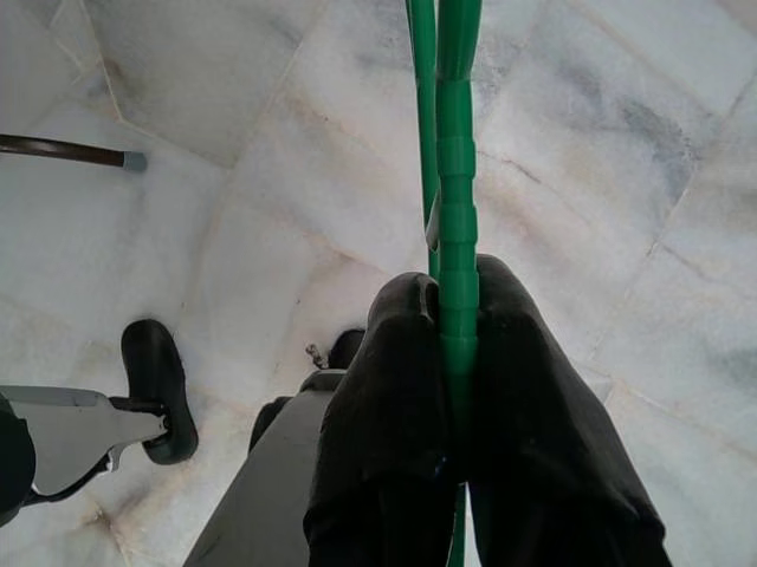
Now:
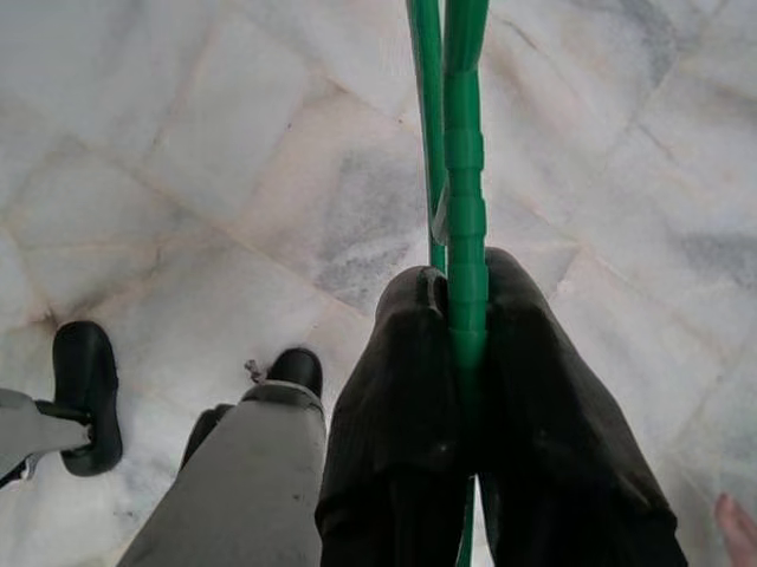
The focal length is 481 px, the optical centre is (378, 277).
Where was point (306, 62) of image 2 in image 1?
[306, 236]
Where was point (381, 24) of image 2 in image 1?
[376, 186]
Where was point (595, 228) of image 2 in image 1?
[626, 361]
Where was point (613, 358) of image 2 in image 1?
[663, 494]
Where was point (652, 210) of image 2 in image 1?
[687, 333]
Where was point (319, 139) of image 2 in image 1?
[329, 312]
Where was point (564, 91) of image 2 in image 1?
[576, 223]
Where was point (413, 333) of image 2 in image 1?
on the gripper
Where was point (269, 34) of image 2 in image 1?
[265, 215]
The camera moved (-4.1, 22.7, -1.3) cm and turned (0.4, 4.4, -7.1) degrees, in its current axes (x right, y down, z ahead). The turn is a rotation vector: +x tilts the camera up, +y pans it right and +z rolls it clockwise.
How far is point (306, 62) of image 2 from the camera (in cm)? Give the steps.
In image 1: (306, 236)
Lens distortion: small
With the camera's turn undone = (306, 236) rotated by (-0.4, -4.4, 7.1) degrees = (273, 228)
Shift in y = 228 - 62 = 166 px
Pixels from centre = 228 - 277 = -49 px
Depth = (focal length * move down - pixels from centre * move ahead) / shift = (481 * 22.7 - (-49) * (-1.3)) / 166 = (10918.7 - 63.7) / 166 = 10855 / 166 = 65.4 cm
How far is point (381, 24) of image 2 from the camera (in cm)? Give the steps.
In image 1: (376, 186)
Lens distortion: small
With the camera's turn undone = (376, 186) rotated by (-0.4, -4.4, 7.1) degrees = (350, 187)
Shift in y = 187 - 24 = 163 px
Pixels from centre = 187 - 277 = -90 px
Depth = (focal length * move down - pixels from centre * move ahead) / shift = (481 * 22.7 - (-90) * (-1.3)) / 163 = (10918.7 - 117) / 163 = 10801.7 / 163 = 66.3 cm
